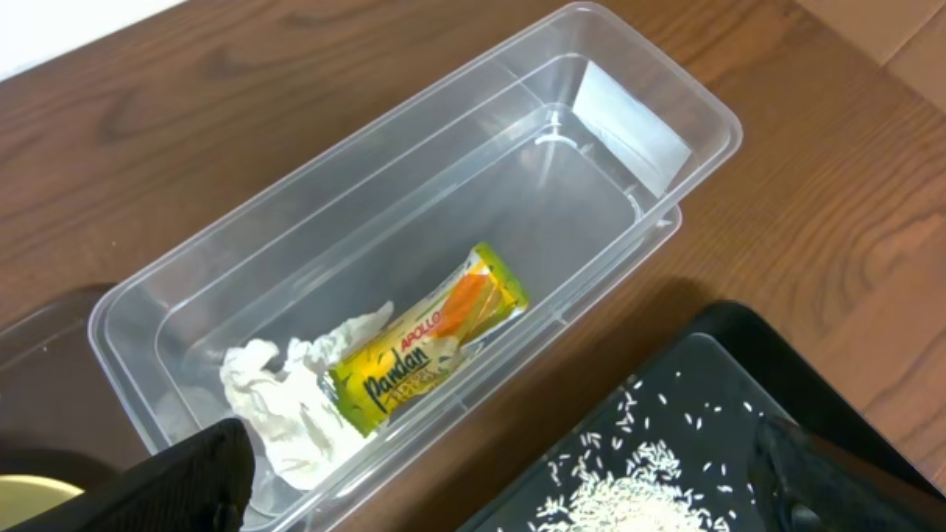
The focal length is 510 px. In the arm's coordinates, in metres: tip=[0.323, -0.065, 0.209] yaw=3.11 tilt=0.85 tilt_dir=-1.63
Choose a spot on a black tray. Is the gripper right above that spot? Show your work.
Black tray: at (747, 375)
Where the gripper would land: (480, 493)
Offset right in the picture ≈ 0.169 m
Offset up in the picture ≈ 0.071 m
Picture right, in the arm's axes = (cos(yaw), sin(yaw)) = (cos(3.11), sin(3.11)) = (-1.000, 0.032)
Picture up, in the arm's axes = (-sin(yaw), cos(yaw)) = (-0.032, -1.000)
Move = offset right × picture right + offset up × picture up = 0.169 × (-1.000, 0.032) + 0.071 × (-0.032, -1.000) = (-0.171, -0.066) m
New position = tip + move = (0.323, -0.065) + (-0.171, -0.066) = (0.152, -0.131) m
Distance to move = √((-0.171)² + (-0.066)²) = 0.183 m
Lined up (within 0.02 m)? 0.183 ≥ 0.02, so no
